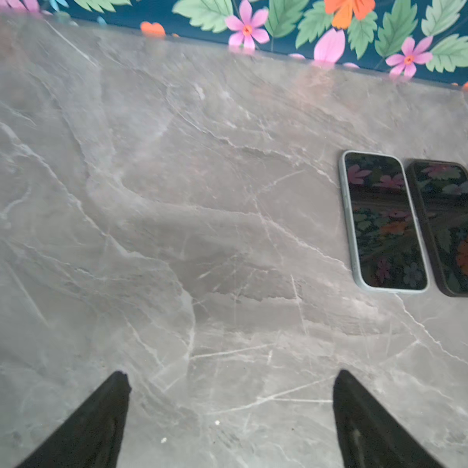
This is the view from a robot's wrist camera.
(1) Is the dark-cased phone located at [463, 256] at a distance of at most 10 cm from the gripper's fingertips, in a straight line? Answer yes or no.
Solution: No
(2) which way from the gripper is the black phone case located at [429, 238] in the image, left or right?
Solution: Right
